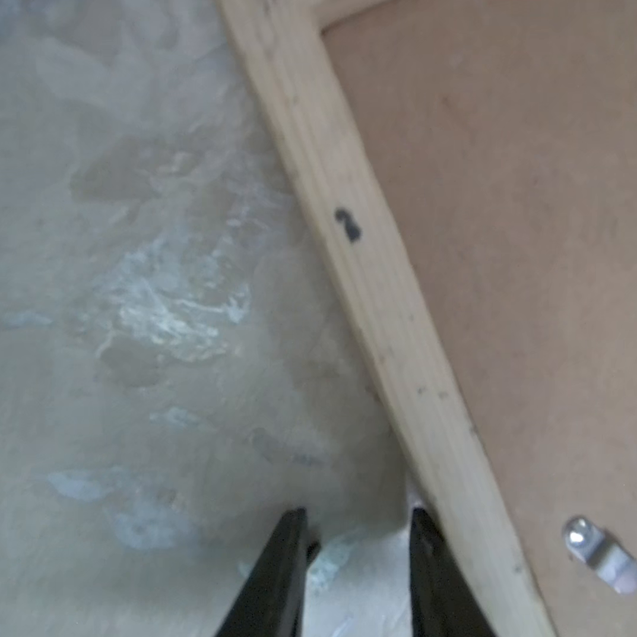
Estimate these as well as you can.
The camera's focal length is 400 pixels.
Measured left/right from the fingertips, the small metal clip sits 6 cm right.
